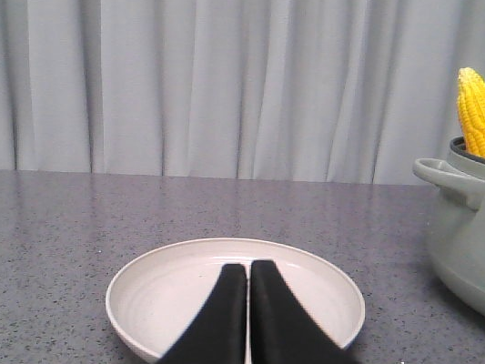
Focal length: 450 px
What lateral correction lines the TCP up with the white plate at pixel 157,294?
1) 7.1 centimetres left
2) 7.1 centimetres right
1
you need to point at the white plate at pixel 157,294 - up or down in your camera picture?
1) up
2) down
2
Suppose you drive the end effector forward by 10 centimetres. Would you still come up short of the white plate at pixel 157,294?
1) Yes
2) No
1
